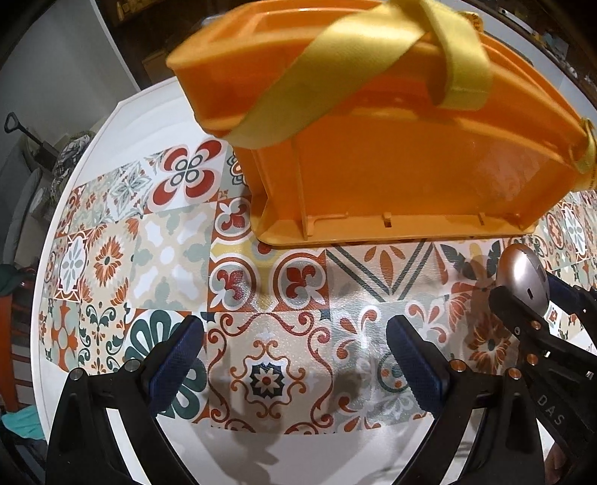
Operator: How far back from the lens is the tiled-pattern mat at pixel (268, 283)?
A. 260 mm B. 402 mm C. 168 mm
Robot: C. 168 mm
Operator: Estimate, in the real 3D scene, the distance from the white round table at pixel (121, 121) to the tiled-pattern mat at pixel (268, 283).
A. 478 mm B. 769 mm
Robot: A. 478 mm
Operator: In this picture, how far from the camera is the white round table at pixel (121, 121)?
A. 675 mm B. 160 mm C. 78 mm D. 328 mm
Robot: D. 328 mm
